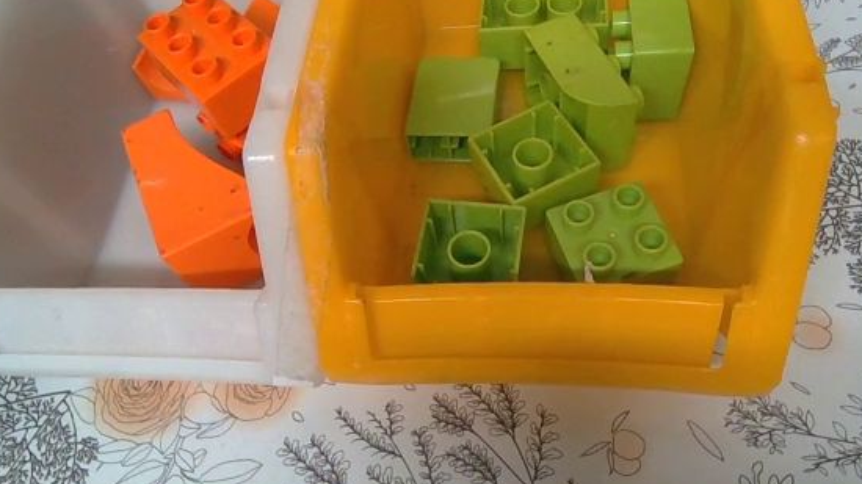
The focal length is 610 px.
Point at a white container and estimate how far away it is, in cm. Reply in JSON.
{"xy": [83, 265], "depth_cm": 23.3}
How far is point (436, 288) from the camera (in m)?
0.156
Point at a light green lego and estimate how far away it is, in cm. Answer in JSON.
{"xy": [453, 102], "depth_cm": 22.1}
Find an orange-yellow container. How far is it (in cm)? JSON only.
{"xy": [735, 173], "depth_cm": 15.5}
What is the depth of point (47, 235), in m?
0.219
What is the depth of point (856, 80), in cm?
22.2
